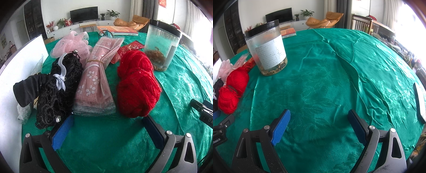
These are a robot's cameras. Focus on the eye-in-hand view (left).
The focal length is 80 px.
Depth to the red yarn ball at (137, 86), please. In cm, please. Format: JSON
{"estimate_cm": 8.4}

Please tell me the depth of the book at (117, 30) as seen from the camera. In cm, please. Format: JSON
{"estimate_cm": 35.4}

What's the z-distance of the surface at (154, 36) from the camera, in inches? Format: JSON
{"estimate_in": 5.6}

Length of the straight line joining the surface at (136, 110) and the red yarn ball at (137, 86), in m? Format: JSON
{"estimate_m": 0.027}

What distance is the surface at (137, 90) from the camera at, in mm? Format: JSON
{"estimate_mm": 84}

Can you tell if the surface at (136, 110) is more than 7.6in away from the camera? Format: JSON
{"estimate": false}

